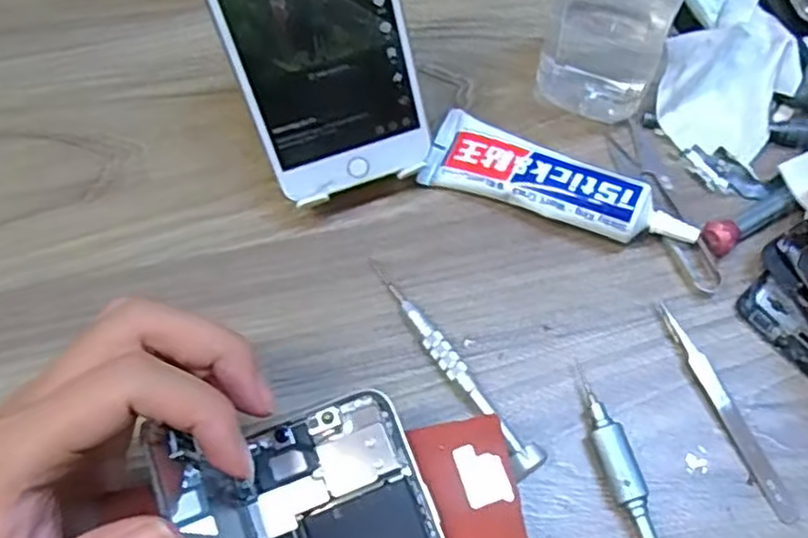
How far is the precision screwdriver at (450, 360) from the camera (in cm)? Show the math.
Opposite edges: (376, 265), (529, 476)
Real span across the line of sight ~ 12.1 cm
Span in pixels = sqrt((529 - 376)**2 + (476 - 265)**2) = 261 px
Focal length ~ 710 px
Distance = focal length * real span / span in pixels = 710 * 12.1 / 261 = 32.9 cm
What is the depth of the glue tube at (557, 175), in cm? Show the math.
Opposite edges: (433, 137), (697, 243)
Real span across the line of sight ~ 14.1 cm
Span in pixels = sqrt((697 - 433)**2 + (243 - 137)**2) = 284 px
Distance = focal length * real span / span in pixels = 710 * 14.1 / 284 = 35.2 cm
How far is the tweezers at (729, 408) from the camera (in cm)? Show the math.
Opposite edges: (661, 304), (792, 524)
Real span across the line of sight ~ 12.1 cm
Span in pixels = sqrt((792 - 661)**2 + (524 - 304)**2) = 256 px
Distance = focal length * real span / span in pixels = 710 * 12.1 / 256 = 33.6 cm
